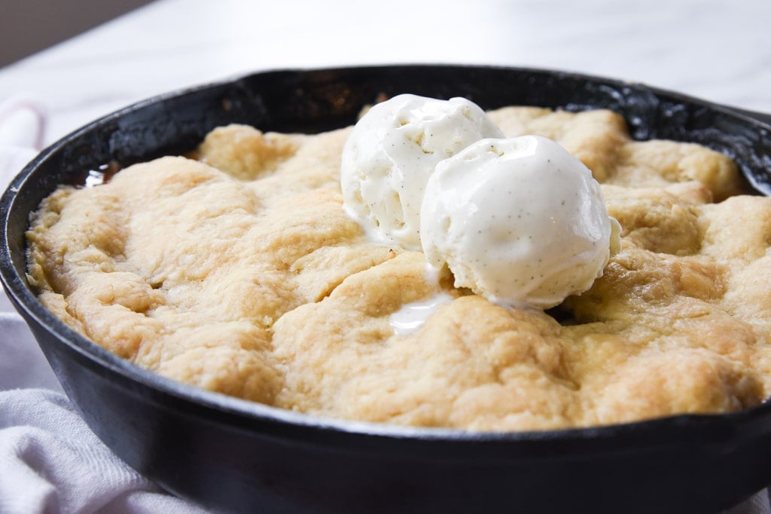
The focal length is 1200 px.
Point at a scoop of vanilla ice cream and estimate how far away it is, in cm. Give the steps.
Pixel: (517, 221)
Endpoints: (425, 194), (608, 250)
Apparent size = √((608 − 425)² + (250 − 194)²) = 191 px
Actual size ≈ 5.6 cm
Depth = focal length × actual size / apparent size = 1200 × 5.6 / 191 = 35.2 cm
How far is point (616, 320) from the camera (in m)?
0.361
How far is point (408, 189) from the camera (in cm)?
38.3
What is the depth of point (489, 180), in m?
0.350
